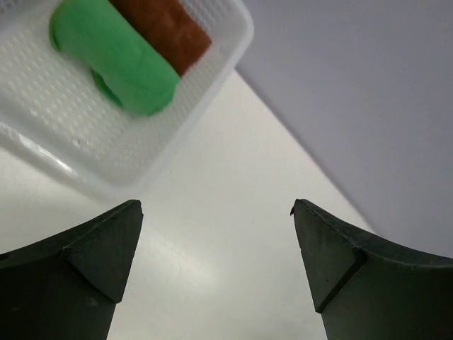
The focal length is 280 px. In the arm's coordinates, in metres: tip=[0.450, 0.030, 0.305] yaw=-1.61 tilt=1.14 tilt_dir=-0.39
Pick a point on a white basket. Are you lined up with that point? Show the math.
White basket: at (57, 120)
Spot straight below the gripper: (99, 209)
Offset right in the picture ≈ -0.058 m
Offset up in the picture ≈ 0.115 m
Picture right, in the arm's axes = (cos(yaw), sin(yaw)) = (cos(-1.61), sin(-1.61)) = (-0.039, -0.999)
Picture up, in the arm's axes = (-sin(yaw), cos(yaw)) = (0.999, -0.039)
Move = offset right × picture right + offset up × picture up = -0.058 × (-0.039, -0.999) + 0.115 × (0.999, -0.039) = (0.117, 0.053) m
Target = tip + move = (0.450, 0.030) + (0.117, 0.053) = (0.567, 0.083) m
Distance to move = √(0.117² + 0.053²) = 0.128 m
Lined up (within 0.02 m)? 0.128 ≥ 0.02, so no
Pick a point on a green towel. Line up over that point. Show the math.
Green towel: at (88, 30)
Spot straight below the gripper: (99, 209)
Offset right in the picture ≈ -0.039 m
Offset up in the picture ≈ 0.204 m
Picture right, in the arm's axes = (cos(yaw), sin(yaw)) = (cos(-1.61), sin(-1.61)) = (-0.039, -0.999)
Picture up, in the arm's axes = (-sin(yaw), cos(yaw)) = (0.999, -0.039)
Move = offset right × picture right + offset up × picture up = -0.039 × (-0.039, -0.999) + 0.204 × (0.999, -0.039) = (0.205, 0.031) m
Target = tip + move = (0.450, 0.030) + (0.205, 0.031) = (0.655, 0.061) m
Distance to move = √(0.205² + 0.031²) = 0.207 m
Lined up before the move (within 0.02 m)? 0.207 ≥ 0.02, so no
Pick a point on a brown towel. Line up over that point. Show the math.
Brown towel: at (163, 21)
Spot straight below the gripper: (99, 209)
Offset right in the picture ≈ 0.054 m
Offset up in the picture ≈ 0.259 m
Picture right, in the arm's axes = (cos(yaw), sin(yaw)) = (cos(-1.61), sin(-1.61)) = (-0.039, -0.999)
Picture up, in the arm's axes = (-sin(yaw), cos(yaw)) = (0.999, -0.039)
Move = offset right × picture right + offset up × picture up = 0.054 × (-0.039, -0.999) + 0.259 × (0.999, -0.039) = (0.257, -0.064) m
Target = tip + move = (0.450, 0.030) + (0.257, -0.064) = (0.707, -0.034) m
Distance to move = √(0.257² + (-0.064)²) = 0.265 m
Lined up before the move (within 0.02 m)? 0.265 ≥ 0.02, so no
